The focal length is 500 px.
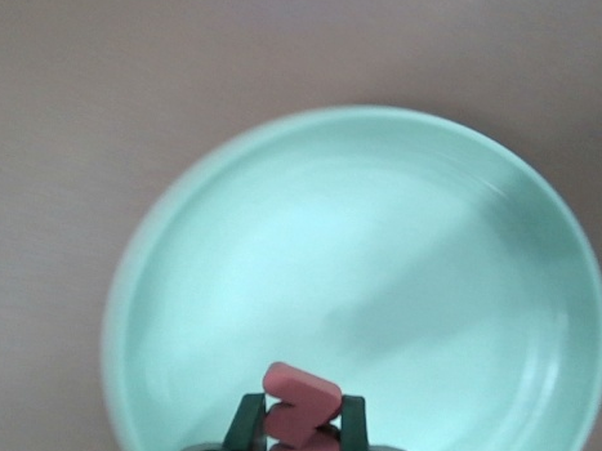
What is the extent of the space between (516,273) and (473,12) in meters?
0.11

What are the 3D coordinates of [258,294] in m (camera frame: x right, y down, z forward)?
(-0.018, 0.029, 0.213)

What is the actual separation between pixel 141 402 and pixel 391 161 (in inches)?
5.48

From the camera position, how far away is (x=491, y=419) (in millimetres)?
219

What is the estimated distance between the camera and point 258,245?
21.0cm

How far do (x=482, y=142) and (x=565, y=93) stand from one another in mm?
57

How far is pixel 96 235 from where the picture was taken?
21.8 cm

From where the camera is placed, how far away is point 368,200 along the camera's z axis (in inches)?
8.20

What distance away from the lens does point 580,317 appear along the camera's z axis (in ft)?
0.66

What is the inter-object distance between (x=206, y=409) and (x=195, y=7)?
6.58 inches

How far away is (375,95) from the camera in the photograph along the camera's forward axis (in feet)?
0.69

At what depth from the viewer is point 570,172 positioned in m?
0.21

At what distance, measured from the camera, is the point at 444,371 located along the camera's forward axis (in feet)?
0.71

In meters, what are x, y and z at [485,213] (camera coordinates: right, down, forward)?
(0.078, -0.005, 0.205)

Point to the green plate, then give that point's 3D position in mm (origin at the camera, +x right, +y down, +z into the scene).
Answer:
(182, 269), at (-47, 18, 204)
